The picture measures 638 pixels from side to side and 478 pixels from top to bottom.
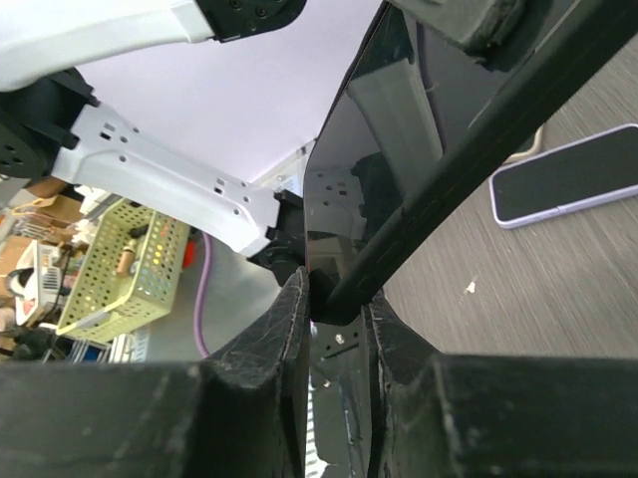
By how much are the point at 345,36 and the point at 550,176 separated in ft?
1.23

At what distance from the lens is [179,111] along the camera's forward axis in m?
0.71

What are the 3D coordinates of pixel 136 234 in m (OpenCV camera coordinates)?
(-0.394, -0.010, 0.958)

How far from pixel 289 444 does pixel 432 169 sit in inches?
2.26

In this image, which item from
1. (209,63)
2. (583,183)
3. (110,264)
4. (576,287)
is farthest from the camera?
(110,264)

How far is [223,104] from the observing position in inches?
27.82

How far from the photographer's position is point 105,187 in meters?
0.39

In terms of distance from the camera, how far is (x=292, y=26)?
2.040 ft

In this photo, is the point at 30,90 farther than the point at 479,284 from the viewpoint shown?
No

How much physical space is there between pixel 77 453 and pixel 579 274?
42.6cm

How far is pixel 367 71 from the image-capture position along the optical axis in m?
0.13

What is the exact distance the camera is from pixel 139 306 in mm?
718

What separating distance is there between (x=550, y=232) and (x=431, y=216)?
0.38 metres

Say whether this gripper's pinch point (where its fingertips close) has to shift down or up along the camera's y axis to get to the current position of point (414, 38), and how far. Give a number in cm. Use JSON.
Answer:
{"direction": "up", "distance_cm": 6.7}

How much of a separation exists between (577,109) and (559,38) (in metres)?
0.48

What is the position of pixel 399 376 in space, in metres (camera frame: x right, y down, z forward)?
(0.013, 0.022, 0.066)

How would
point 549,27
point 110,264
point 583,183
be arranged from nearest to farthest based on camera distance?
point 549,27 < point 583,183 < point 110,264

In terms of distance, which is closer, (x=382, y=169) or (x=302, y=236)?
(x=382, y=169)

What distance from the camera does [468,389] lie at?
0.03 meters

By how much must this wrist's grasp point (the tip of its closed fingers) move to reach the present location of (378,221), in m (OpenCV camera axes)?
(0.008, -0.022, -0.045)

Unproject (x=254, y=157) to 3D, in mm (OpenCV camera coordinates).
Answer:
(-116, -148, 796)

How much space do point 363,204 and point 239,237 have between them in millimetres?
342

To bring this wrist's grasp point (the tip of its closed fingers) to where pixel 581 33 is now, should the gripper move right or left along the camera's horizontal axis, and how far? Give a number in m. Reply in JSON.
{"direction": "right", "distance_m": 0.033}

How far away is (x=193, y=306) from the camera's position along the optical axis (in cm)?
76.0

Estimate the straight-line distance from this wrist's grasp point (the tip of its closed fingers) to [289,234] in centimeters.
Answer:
30.4

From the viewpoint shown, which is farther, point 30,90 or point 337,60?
point 337,60

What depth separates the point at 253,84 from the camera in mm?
685
